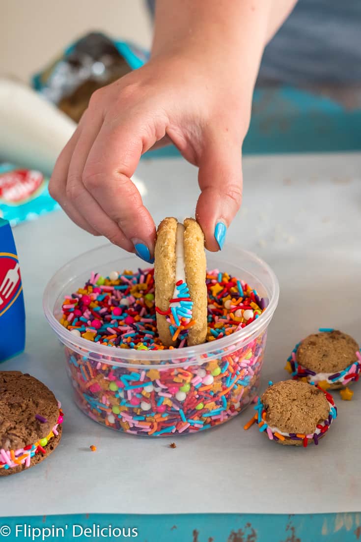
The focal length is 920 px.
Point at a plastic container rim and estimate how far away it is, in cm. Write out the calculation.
Location: (158, 354)
Edge pixels: (54, 329), (268, 321)
Apparent span = √((268 - 54)² + (329 - 321)²) = 214 px
Actual span ≈ 10.5 cm
Depth = focal length · actual span / apparent span = 920 · 10.5 / 214 = 45.1 cm
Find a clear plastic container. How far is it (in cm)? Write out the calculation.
Location: (165, 371)
Edge pixels: (66, 353), (262, 359)
Apparent span = √((262 - 66)² + (359 - 353)²) = 196 px
Actual span ≈ 9.8 cm
Depth = focal length · actual span / apparent span = 920 · 9.8 / 196 = 46.0 cm
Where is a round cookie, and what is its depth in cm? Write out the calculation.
Location: (180, 282)
Edge pixels: (175, 218), (182, 345)
Apparent span = √((182 - 175)² + (345 - 218)²) = 127 px
Actual span ≈ 6.3 cm
Depth = focal length · actual span / apparent span = 920 · 6.3 / 127 = 45.6 cm
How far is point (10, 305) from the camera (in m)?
0.51
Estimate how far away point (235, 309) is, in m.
0.49
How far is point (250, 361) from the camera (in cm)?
47.0
